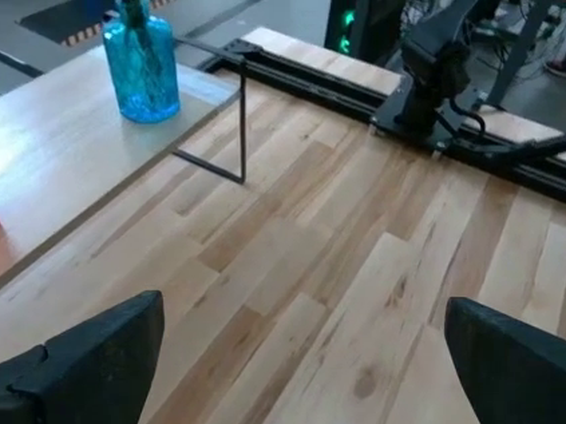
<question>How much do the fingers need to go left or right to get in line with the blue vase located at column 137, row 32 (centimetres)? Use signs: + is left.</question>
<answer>13.2</answer>
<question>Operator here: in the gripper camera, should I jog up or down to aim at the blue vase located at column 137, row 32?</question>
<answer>up</answer>
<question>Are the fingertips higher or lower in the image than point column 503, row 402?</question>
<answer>higher</answer>
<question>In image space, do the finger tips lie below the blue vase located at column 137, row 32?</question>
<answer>yes</answer>
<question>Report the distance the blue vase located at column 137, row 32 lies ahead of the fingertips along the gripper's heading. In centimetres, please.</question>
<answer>33.0</answer>
